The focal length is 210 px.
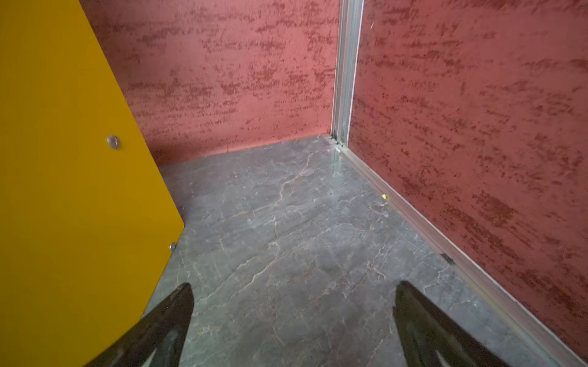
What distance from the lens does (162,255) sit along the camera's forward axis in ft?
0.77

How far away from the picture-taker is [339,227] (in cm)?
27.2

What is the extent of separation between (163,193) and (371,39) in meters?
0.41

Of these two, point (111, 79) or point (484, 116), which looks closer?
point (111, 79)

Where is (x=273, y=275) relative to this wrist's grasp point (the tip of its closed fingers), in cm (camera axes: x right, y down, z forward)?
(-1.8, 4.9, 13.2)

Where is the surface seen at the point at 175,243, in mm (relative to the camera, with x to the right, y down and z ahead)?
(-145, 76, 259)

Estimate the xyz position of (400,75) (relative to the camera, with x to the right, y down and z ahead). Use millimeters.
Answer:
(178, -155, 335)

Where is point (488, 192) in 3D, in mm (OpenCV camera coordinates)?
(234, 15, 244)

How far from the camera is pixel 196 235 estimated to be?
274mm

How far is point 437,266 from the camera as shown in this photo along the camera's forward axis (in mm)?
225

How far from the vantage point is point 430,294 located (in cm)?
20.3

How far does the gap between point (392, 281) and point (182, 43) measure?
0.45 m

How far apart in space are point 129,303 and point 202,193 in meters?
0.17

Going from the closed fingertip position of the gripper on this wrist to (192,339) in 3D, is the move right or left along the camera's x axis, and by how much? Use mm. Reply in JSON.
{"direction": "left", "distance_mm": 86}

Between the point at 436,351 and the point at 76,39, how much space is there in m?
0.27

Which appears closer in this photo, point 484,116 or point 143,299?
point 143,299

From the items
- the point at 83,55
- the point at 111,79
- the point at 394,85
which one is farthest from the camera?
the point at 394,85

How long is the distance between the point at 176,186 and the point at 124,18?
9.85 inches

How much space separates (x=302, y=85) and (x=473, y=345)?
459 mm

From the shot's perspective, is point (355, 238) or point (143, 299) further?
point (355, 238)

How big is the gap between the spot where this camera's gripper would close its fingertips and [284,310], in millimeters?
125

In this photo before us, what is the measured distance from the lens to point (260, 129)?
18.76 inches

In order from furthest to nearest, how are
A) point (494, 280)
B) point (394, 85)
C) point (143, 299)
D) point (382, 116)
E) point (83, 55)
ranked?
1. point (382, 116)
2. point (394, 85)
3. point (494, 280)
4. point (143, 299)
5. point (83, 55)

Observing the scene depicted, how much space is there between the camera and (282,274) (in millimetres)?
226

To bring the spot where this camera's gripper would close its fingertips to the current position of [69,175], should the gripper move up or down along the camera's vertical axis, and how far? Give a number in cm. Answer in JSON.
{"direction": "up", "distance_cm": 5.2}

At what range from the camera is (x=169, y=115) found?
1.323 feet

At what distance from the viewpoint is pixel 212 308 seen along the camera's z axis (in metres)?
0.20
